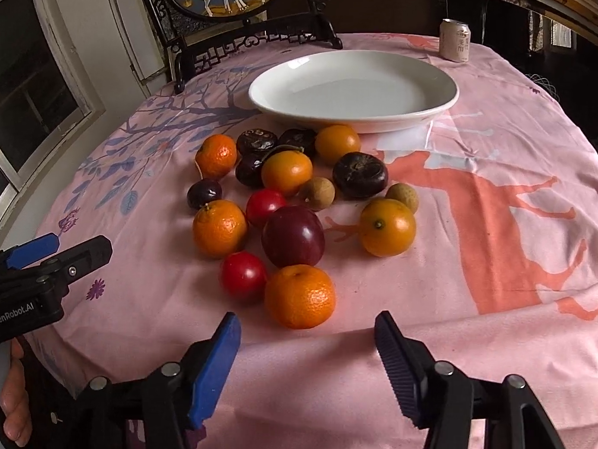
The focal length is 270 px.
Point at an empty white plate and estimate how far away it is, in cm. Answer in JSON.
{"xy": [355, 93], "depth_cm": 29.0}
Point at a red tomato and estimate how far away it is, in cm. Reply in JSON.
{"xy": [243, 275], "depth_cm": 14.4}
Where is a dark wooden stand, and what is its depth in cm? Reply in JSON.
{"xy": [251, 32], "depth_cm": 45.2}
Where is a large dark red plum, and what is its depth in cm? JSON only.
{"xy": [293, 236], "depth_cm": 15.1}
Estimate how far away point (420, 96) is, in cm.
26.7
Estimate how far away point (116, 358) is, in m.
0.115
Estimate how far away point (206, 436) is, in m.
0.107
